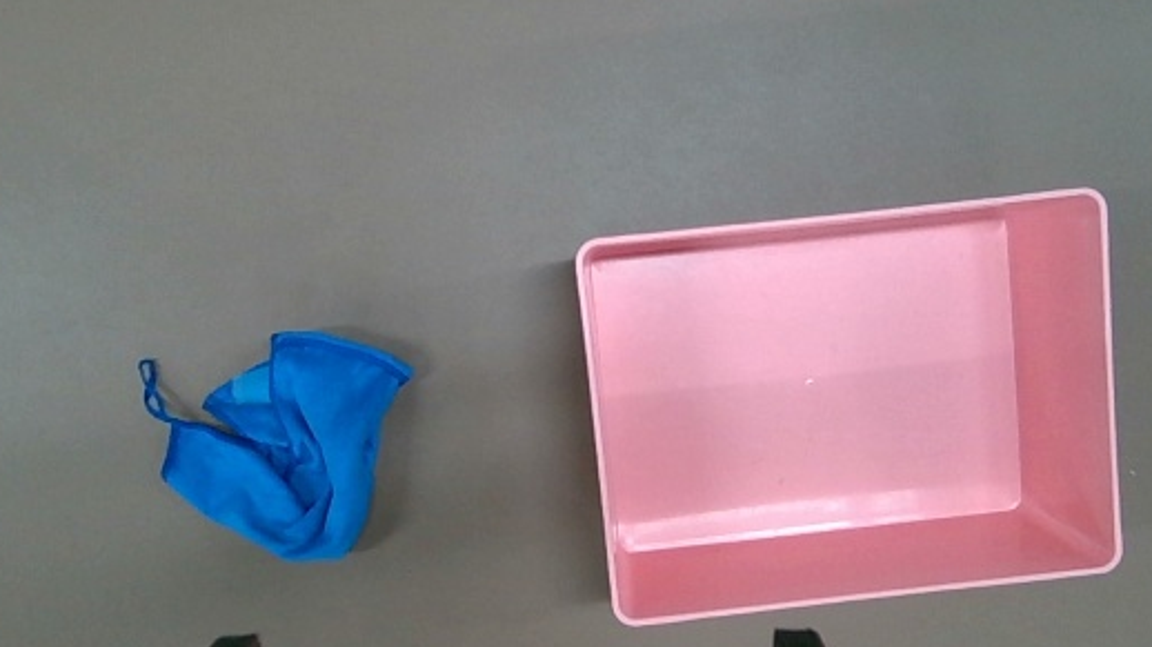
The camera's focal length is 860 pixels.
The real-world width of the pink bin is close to 338 millimetres.
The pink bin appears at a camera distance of 625 millimetres.
